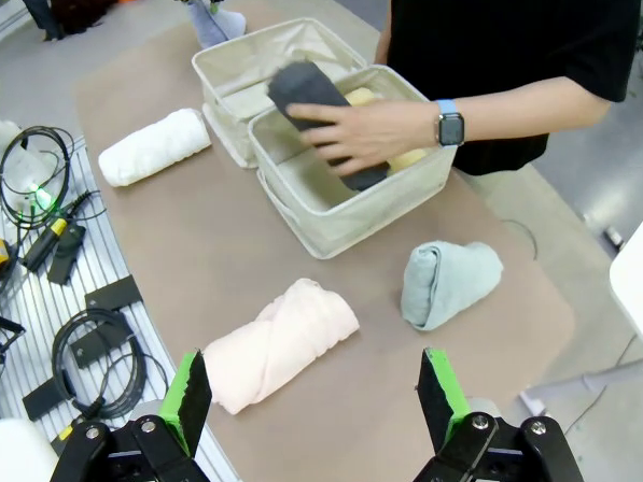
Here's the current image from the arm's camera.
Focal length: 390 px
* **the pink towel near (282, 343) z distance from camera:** 19.7 inches
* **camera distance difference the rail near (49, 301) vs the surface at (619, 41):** 14.4 inches
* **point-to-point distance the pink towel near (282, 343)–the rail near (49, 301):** 25.0 inches
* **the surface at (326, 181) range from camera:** 27.3 inches
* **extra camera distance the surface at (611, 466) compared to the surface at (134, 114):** 15.3 inches
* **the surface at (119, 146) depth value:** 25.4 inches
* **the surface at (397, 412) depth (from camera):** 20.8 inches
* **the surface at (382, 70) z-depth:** 25.2 inches
